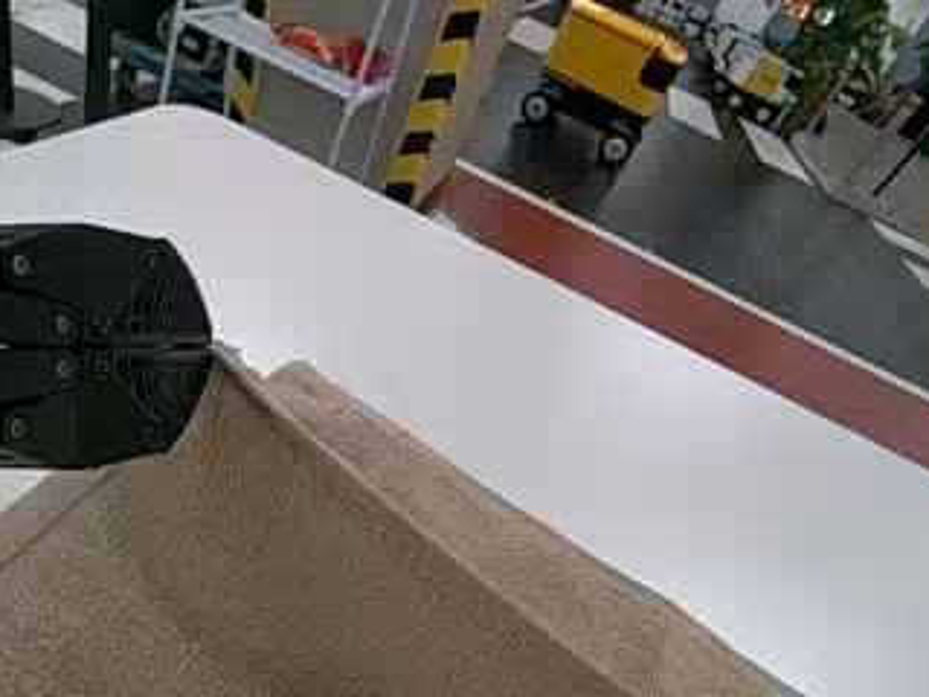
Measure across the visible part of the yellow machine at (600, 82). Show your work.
Real span ≈ 72.4 cm
Edge pixels: (546, 55), (658, 111)
Apparent span = √((658 - 546)² + (111 - 55)²) = 125 px
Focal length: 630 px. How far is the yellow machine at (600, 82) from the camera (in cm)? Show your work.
Distance = focal length · real span / apparent span = 630 · 72.4 / 125 = 364.9 cm
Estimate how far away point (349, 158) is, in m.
2.118
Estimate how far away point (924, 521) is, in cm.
42.5
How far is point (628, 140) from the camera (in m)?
3.745
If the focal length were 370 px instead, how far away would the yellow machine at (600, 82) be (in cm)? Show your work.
Distance = focal length · real span / apparent span = 370 · 72.4 / 125 = 214.3 cm
